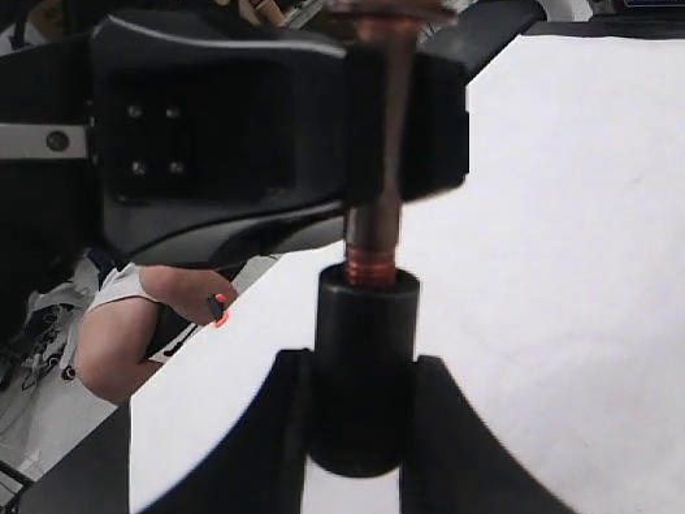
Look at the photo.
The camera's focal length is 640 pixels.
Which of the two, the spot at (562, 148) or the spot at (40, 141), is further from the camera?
spot at (562, 148)
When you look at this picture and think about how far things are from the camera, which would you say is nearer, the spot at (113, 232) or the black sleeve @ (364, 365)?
black sleeve @ (364, 365)
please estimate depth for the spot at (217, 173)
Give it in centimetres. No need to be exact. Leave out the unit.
12
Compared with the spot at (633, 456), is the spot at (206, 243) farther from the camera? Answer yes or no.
no
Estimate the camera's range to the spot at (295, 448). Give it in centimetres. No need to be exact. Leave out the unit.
10
